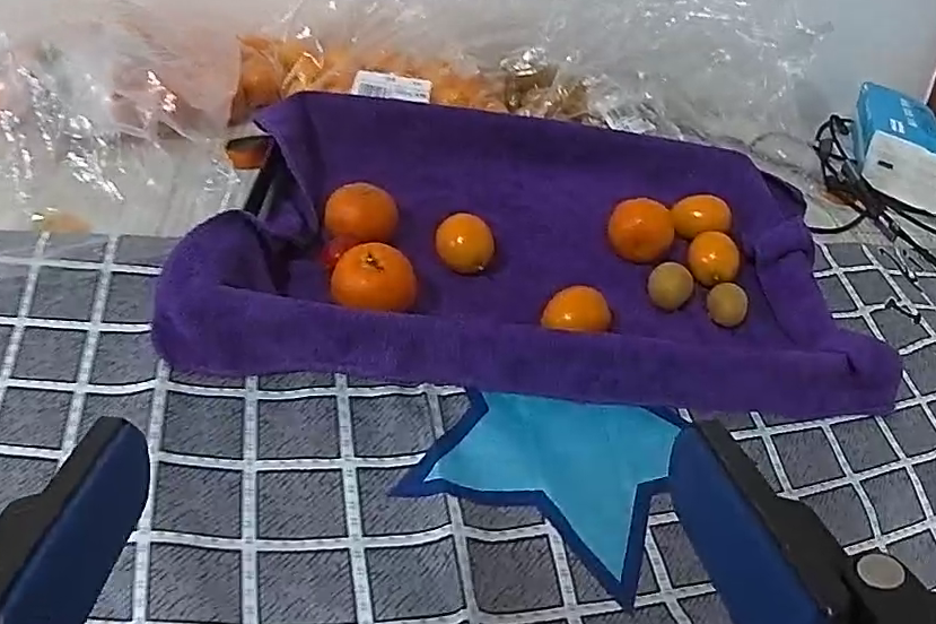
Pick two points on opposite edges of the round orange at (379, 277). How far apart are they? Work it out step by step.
True size ≈ 4.0 cm
Edge pixels: (331, 277), (416, 277)
Size in the image = 416 − 331 = 85 px
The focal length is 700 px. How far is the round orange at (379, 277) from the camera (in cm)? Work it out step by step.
Depth = focal length × true size / size in the image = 700 × 4.0 / 85 = 32.9 cm
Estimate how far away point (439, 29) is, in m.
0.520
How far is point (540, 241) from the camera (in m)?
0.411
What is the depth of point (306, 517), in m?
0.264
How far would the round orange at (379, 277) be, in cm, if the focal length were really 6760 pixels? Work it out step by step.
Depth = focal length × true size / size in the image = 6760 × 4.0 / 85 = 318.1 cm
